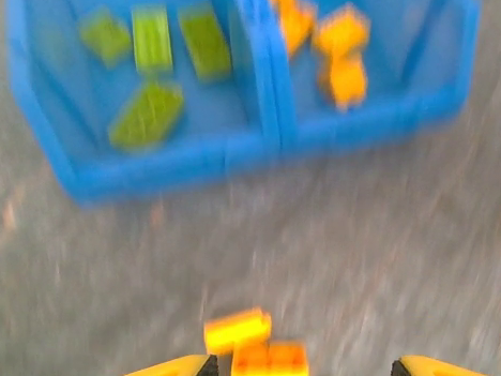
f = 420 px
Prompt: After a vertical cut through the gripper's center, which piece, right or left, should I keep to hold on to the lime green lego near [146, 121]?
Response: left

Prompt: Would moving the gripper leftward in the image take it from the orange lego near [247, 327] toward the lime green lego near [146, 121]?
Response: yes

Prompt: Which way would a fan aimed from the orange lego near [247, 327] at the lime green brick near [105, 34] push the air, left or right as seen by the camera?
Response: left

